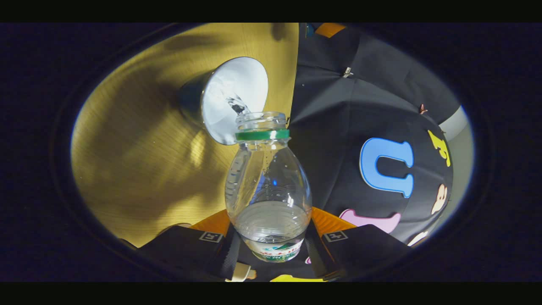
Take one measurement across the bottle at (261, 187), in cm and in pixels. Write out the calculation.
True size ≈ 5.9 cm
Edges: (225, 187), (309, 187)
Size in pixels = 309 − 225 = 84 px
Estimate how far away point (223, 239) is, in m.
0.078
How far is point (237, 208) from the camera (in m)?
0.091
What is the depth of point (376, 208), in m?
0.392
